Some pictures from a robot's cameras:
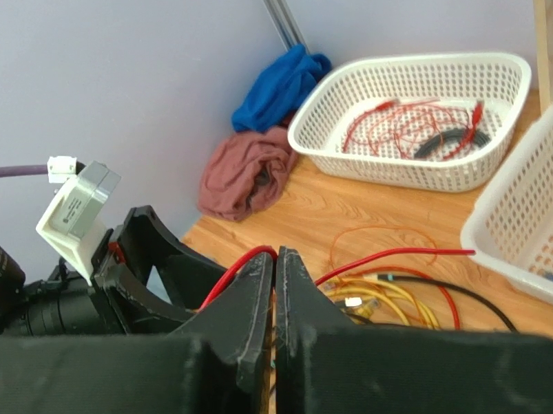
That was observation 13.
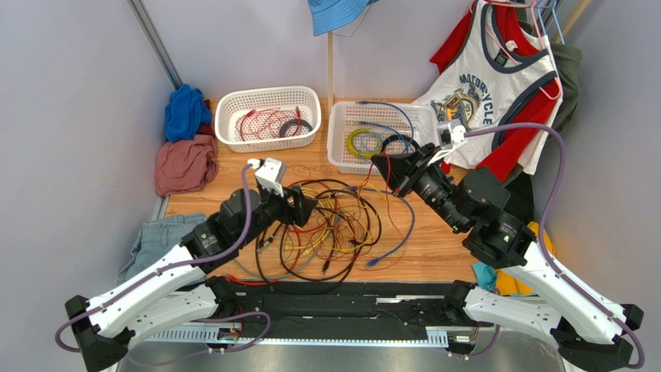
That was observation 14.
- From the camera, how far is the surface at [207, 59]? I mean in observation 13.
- 85.8 centimetres
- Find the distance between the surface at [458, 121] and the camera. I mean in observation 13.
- 71.9 centimetres
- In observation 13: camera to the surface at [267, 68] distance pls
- 91.0 centimetres
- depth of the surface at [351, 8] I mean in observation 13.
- 81.8 centimetres
